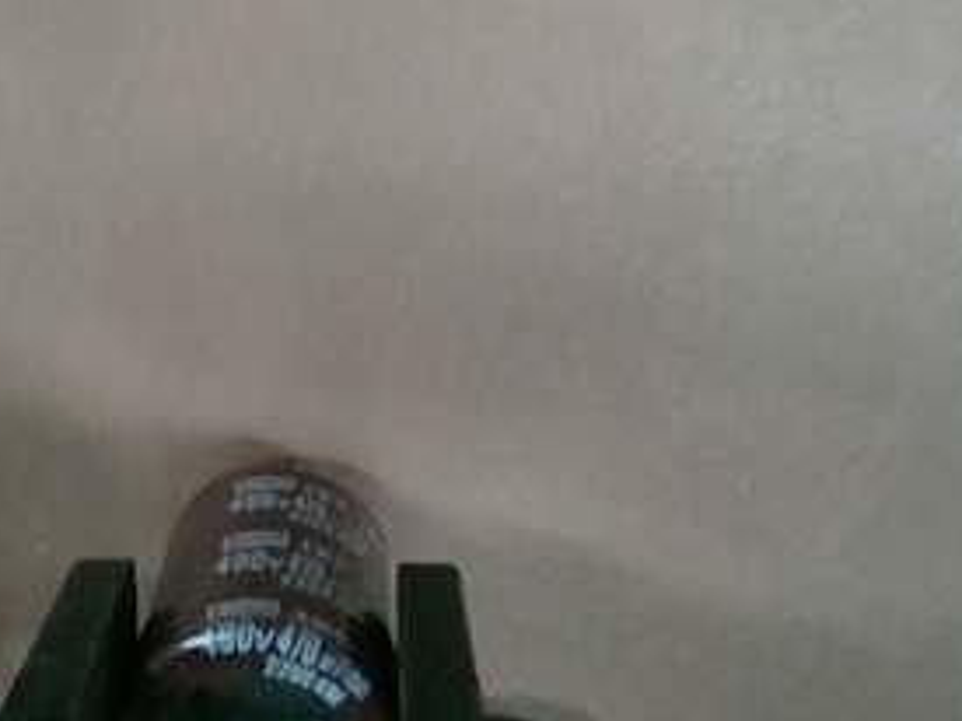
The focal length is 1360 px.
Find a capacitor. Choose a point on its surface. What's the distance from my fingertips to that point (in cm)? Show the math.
Where the fingertips would meet: pixel (261, 692), depth ≈ 16.4 cm
Capacitor: pixel (260, 708), depth ≈ 13.6 cm
Forward = object depth - fingertip depth = 13.6 - 16.4 = -2.8 cm
Right of the fingertips ≈ 0.2 cm
Down from the fingertips ≈ -0.9 cm
Straight-line distance = √(forward² + right² + down²) = √((-2.8)² + 0.2² + (-0.9)²) = 2.9 cm
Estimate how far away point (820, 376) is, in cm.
18.8
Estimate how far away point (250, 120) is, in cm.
17.6
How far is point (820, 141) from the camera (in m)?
0.184
